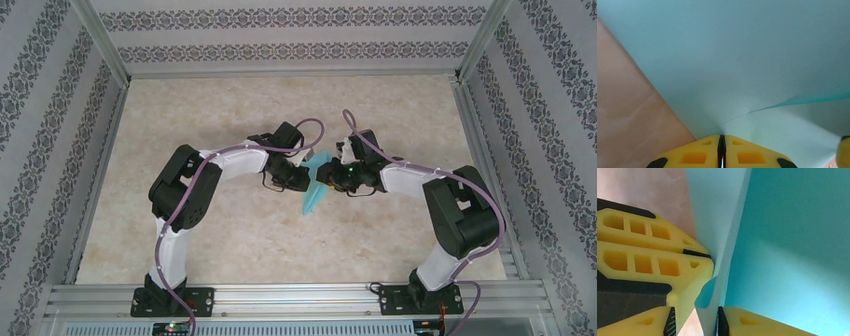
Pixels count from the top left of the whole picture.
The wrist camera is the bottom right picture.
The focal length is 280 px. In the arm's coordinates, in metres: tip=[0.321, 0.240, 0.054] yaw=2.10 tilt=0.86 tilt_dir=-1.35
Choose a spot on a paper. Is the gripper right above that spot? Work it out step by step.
Paper: at (825, 182)
Going straight down, the gripper lands at: (771, 279)
Error right in the picture ~ 0.019 m
Error up in the picture ~ 0.044 m
Picture right, in the arm's axes = (cos(yaw), sin(yaw)) = (cos(2.10), sin(2.10)) = (-0.505, 0.863)
Picture up, in the arm's axes = (-sin(yaw), cos(yaw)) = (-0.863, -0.505)
Move = error right * picture right + error up * picture up = 0.019 * (-0.505, 0.863) + 0.044 * (-0.863, -0.505) = (-0.048, -0.006) m
Goal = tip + move = (0.321, 0.240) + (-0.048, -0.006) = (0.273, 0.234) m
Length of the move = sqrt((-0.048)**2 + (-0.006)**2) = 0.048 m
Lined up (within 0.02 m)? 0.048 >= 0.02, so no
